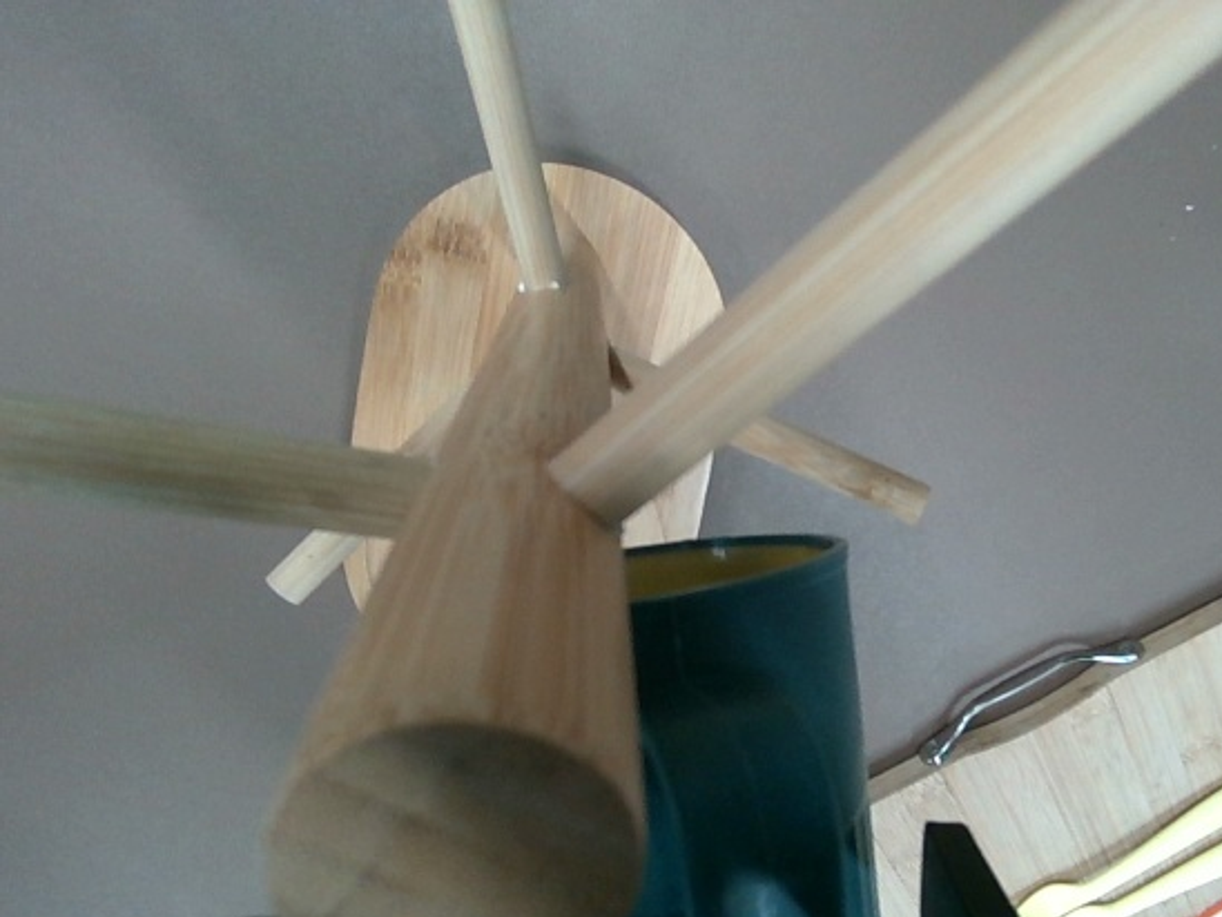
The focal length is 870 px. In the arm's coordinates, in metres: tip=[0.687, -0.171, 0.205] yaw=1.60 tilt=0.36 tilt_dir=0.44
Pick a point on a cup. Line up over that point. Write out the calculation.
Cup: pixel (745, 828)
Going straight down, the gripper lands at: (617, 493)
Error right in the picture ≈ 0.008 m
Error up in the picture ≈ 0.052 m, ignoring height (the point only appears below the landing spot because of the viewpoint)
Picture right, in the arm's axes = (cos(yaw), sin(yaw)) = (cos(1.60), sin(1.60)) = (-0.029, 1.000)
Picture up, in the arm's axes = (-sin(yaw), cos(yaw)) = (-1.000, -0.029)
Move = error right × picture right + error up × picture up = 0.008 × (-0.029, 1.000) + 0.052 × (-1.000, -0.029) = (-0.052, 0.006) m
Target = tip + move = (0.687, -0.171) + (-0.052, 0.006) = (0.635, -0.165) m
Length of the move = √((-0.052)² + 0.006²) = 0.052 m
Lined up already (within 0.02 m)? 0.052 ≥ 0.02, so no
